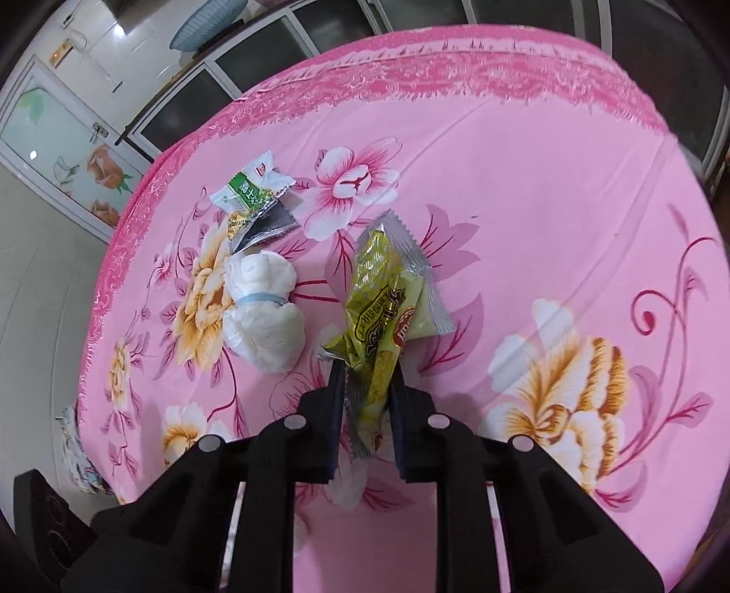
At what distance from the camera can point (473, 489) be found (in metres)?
0.050

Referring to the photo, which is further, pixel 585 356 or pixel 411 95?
pixel 411 95

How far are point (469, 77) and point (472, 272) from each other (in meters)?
0.215

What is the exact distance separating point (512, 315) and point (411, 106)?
0.199 meters

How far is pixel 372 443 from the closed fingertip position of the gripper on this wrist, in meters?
0.037

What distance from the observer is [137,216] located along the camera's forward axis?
0.373m

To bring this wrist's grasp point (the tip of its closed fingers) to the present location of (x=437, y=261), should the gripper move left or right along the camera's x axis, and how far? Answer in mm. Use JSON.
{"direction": "right", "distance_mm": 37}

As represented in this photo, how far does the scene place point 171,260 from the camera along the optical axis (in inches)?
10.47

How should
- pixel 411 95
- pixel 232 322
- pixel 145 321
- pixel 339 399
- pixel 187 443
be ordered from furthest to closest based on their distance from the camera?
1. pixel 145 321
2. pixel 411 95
3. pixel 187 443
4. pixel 232 322
5. pixel 339 399

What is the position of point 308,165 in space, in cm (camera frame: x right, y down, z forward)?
(-5.0, -11.4, 22.2)

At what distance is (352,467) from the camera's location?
0.390 feet

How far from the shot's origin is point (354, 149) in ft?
0.679

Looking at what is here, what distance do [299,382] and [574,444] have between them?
14.3 centimetres

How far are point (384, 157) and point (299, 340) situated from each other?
142 millimetres

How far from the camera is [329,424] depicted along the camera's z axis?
7.8 centimetres

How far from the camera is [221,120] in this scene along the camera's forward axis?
0.393 metres

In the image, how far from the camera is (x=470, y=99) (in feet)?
0.600

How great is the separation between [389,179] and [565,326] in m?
0.140

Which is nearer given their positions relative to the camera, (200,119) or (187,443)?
(187,443)

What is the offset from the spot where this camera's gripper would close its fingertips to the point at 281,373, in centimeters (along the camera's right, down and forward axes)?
(-4.9, 0.8, 2.3)

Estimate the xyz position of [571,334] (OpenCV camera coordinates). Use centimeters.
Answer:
(9.4, 1.7, 10.2)

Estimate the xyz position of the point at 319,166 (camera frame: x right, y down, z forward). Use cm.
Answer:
(-3.9, -11.0, 21.6)

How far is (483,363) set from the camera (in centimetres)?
11.5

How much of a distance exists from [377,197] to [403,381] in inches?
4.79

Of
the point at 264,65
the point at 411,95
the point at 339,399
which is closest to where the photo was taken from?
the point at 339,399

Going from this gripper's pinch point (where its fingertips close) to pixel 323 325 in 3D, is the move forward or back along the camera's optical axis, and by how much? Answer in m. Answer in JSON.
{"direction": "forward", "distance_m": 0.026}

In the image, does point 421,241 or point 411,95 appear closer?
point 421,241
